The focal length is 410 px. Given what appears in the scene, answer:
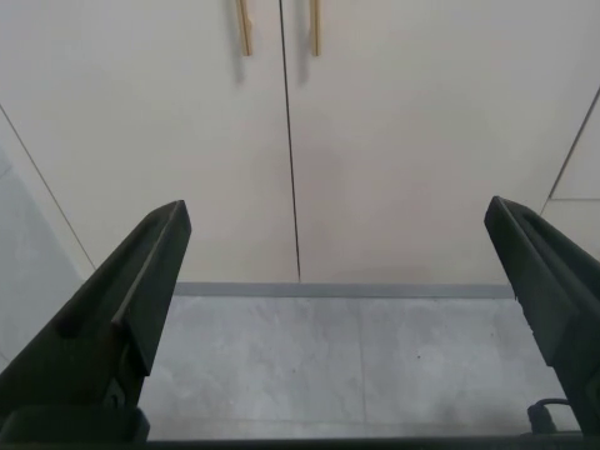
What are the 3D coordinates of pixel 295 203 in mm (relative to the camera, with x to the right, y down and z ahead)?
(-7, -36, 685)

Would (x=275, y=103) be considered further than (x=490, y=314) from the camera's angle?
No

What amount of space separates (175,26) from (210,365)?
621mm

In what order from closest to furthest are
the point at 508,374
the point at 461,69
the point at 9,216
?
the point at 461,69 → the point at 9,216 → the point at 508,374

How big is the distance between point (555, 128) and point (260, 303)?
2.183 feet

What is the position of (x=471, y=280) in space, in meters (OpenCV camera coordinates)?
(0.338, 0.109, 0.787)

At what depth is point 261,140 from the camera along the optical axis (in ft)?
1.989

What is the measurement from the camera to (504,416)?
2.383 feet

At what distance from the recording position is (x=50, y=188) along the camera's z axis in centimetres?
69.9

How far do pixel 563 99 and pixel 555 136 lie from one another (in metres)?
0.057

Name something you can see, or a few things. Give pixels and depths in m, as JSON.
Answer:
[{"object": "doors", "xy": [410, 125], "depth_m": 0.575}]

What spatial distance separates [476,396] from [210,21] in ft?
2.525

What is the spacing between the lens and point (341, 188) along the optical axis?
656 millimetres

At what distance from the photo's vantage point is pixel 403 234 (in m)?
0.715

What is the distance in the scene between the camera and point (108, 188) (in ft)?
2.260

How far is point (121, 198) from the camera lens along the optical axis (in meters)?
0.702

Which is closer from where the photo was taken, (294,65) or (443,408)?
(294,65)

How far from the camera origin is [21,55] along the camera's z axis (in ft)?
1.793
